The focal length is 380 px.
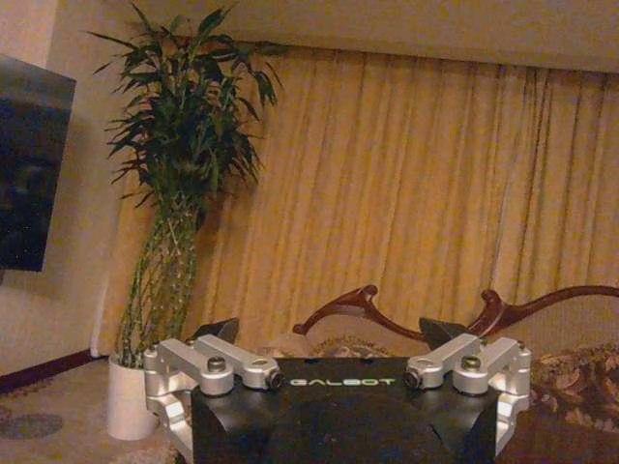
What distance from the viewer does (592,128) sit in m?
2.252

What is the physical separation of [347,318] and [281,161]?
117.3 centimetres

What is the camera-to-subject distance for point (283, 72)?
2.544 meters

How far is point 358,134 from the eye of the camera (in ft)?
8.015

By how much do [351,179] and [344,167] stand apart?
0.289 feet

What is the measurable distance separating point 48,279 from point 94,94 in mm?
1138

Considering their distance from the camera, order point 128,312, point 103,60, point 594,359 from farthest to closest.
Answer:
point 103,60 → point 128,312 → point 594,359

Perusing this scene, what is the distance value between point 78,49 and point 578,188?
2.998 m

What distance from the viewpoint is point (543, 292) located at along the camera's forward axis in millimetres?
2175

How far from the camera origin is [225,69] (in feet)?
7.783

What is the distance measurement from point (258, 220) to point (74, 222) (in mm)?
1114

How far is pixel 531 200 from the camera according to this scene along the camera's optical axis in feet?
7.407

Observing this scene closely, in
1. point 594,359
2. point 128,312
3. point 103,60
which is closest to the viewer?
point 594,359

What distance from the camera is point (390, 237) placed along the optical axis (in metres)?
2.382

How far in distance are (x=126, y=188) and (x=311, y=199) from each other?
4.248ft

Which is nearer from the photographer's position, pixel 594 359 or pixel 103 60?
pixel 594 359

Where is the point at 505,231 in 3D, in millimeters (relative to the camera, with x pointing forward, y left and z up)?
(2265, -1161, 31)

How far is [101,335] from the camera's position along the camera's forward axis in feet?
8.553

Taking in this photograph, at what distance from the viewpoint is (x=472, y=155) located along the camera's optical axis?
2328 mm

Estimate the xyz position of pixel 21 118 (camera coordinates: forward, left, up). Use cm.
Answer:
(167.7, 128.9, 52.7)

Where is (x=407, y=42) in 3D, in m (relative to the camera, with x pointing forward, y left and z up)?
(2.236, -0.570, 1.153)

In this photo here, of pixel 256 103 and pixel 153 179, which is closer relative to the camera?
pixel 153 179

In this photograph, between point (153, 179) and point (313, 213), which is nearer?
point (153, 179)
